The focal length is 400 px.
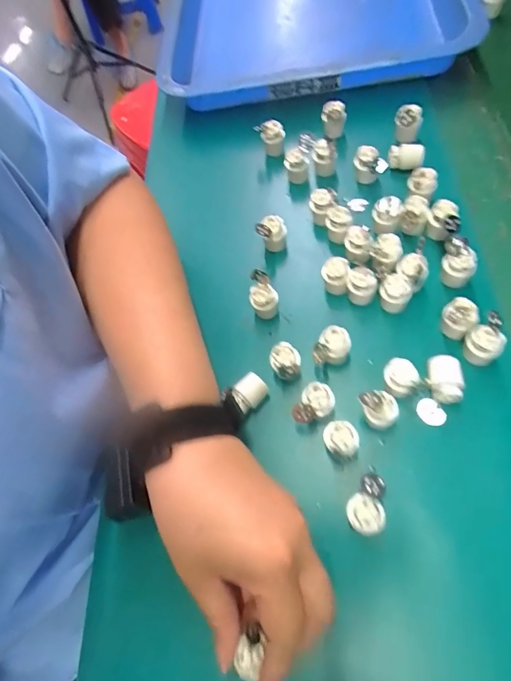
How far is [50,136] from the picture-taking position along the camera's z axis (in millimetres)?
255

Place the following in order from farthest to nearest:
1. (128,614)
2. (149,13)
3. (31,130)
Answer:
(149,13)
(128,614)
(31,130)

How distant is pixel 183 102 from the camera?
464 mm

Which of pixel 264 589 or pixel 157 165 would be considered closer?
pixel 264 589

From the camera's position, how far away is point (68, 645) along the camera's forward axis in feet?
1.19

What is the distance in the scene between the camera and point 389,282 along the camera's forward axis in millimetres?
299

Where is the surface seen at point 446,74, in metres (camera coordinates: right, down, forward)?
(0.202, -0.282, 0.427)

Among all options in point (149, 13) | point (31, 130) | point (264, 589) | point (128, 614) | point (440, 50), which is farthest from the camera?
point (149, 13)

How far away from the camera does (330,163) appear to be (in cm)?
37.7

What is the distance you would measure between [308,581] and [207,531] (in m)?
0.06

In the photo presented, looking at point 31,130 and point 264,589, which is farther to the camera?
point 31,130

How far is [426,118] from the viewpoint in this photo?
0.39 m

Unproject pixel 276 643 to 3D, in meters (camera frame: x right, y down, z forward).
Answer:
(0.010, 0.148, 0.197)

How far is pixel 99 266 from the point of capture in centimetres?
27.8

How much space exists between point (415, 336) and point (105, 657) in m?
0.30

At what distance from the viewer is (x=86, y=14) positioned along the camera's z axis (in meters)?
1.90

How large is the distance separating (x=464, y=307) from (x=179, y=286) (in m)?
0.20

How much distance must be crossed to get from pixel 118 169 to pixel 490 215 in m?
0.30

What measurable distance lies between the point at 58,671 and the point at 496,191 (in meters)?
0.56

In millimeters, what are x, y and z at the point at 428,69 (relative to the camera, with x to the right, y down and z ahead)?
(181, -283, 420)

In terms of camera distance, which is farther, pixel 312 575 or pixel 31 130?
pixel 31 130

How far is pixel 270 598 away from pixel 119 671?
14.1 cm

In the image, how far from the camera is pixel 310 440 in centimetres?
30.2
